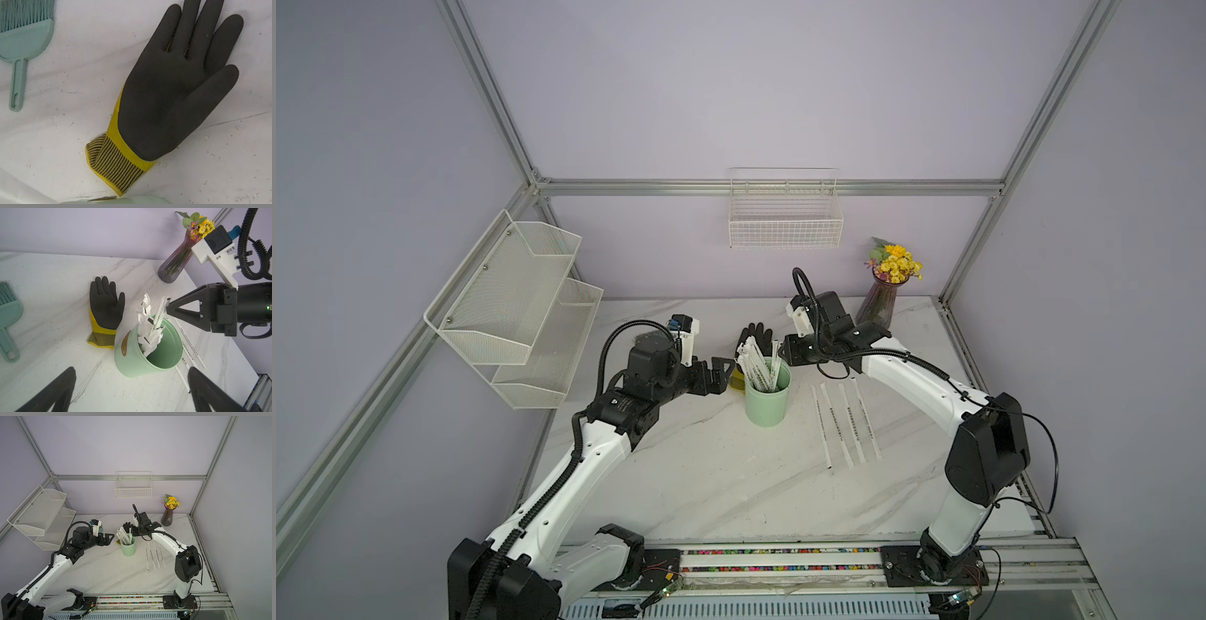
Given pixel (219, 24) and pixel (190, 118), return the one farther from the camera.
pixel (219, 24)
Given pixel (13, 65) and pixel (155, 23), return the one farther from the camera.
pixel (13, 65)
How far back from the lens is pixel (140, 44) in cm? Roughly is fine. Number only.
33
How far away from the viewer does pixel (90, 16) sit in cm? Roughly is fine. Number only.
37
